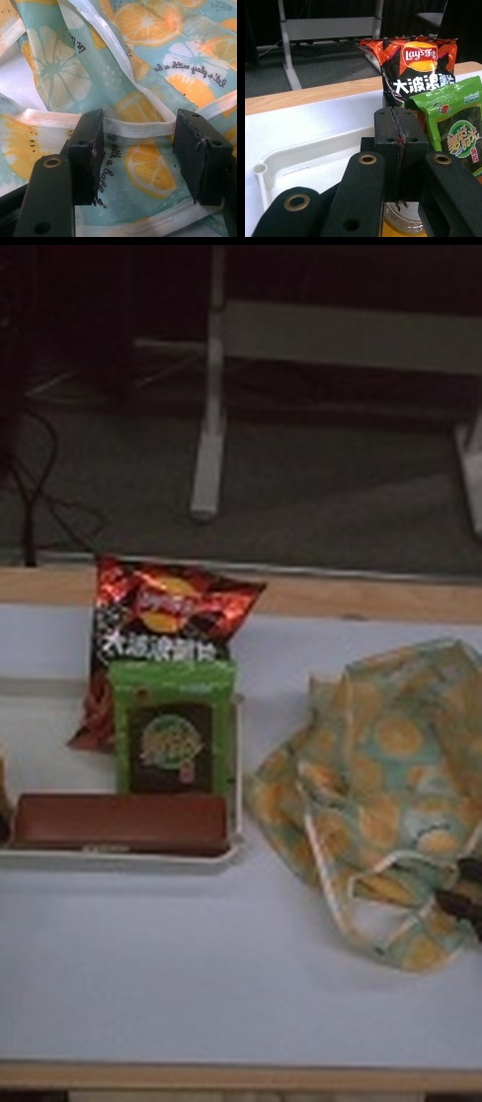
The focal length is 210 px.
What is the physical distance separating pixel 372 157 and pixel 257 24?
80.99 inches

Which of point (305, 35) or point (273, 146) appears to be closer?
point (273, 146)

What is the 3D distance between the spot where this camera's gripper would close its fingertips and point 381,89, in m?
0.421

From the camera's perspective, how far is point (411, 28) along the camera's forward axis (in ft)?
7.899

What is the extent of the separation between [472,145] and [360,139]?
6.52 inches

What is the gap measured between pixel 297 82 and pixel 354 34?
635mm

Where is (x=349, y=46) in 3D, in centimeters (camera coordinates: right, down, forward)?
(-14.2, -72.0, 215.4)

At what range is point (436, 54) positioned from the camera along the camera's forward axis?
31.8 centimetres

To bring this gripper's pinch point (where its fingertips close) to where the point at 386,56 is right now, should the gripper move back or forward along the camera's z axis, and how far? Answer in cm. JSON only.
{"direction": "forward", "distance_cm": 18.9}

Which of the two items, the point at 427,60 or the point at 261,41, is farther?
the point at 261,41

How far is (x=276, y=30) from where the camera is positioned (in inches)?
72.72

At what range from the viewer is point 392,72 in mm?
295

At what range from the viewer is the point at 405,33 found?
2.422 metres

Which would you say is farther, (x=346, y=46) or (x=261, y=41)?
(x=346, y=46)

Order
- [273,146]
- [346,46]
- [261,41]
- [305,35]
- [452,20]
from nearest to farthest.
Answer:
1. [273,146]
2. [452,20]
3. [305,35]
4. [261,41]
5. [346,46]

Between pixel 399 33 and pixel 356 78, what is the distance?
1.058 m

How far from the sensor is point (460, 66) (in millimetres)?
681

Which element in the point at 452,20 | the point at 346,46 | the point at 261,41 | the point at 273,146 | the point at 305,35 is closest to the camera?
the point at 273,146

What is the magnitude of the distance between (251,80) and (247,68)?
0.193 m

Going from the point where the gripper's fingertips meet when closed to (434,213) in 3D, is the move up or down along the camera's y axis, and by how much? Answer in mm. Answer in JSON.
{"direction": "down", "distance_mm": 27}

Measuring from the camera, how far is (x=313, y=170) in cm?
31.1

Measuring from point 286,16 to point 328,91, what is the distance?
1543 millimetres

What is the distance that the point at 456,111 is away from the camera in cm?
27.8

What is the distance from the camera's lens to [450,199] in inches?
2.21

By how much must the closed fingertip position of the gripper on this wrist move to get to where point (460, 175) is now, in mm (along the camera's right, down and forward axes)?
(15, 11, -47)

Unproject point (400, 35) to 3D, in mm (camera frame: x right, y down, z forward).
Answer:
(423, -950, 2414)

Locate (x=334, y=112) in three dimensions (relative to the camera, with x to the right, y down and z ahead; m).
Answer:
(-0.056, -0.012, 0.419)
